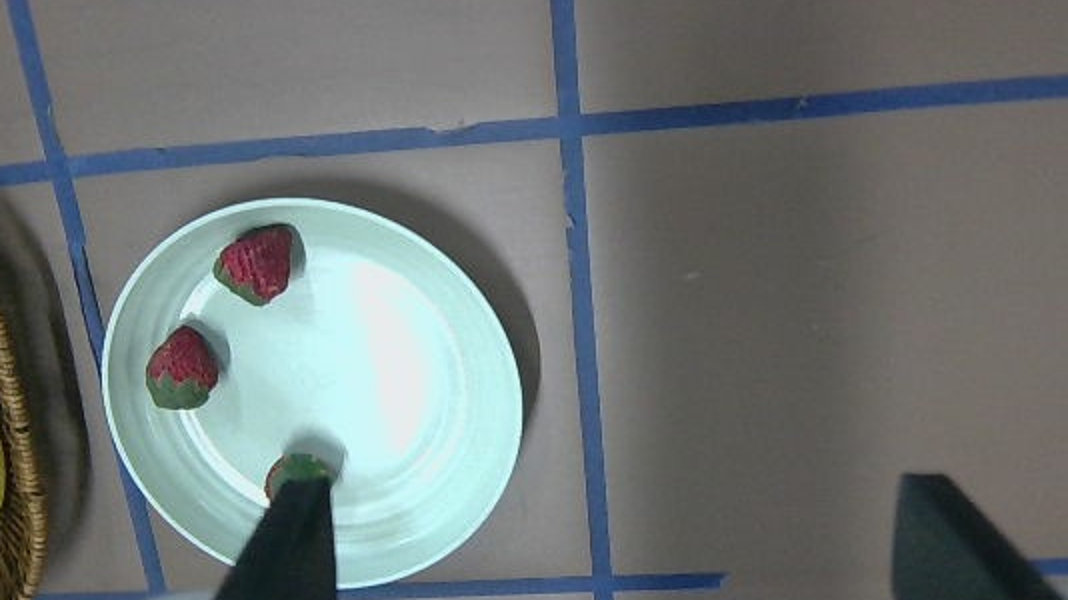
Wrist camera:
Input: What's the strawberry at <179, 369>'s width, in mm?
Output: Something like 34 mm.
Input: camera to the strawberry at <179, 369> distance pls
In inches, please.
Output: Roughly 16.7 in from the viewpoint.
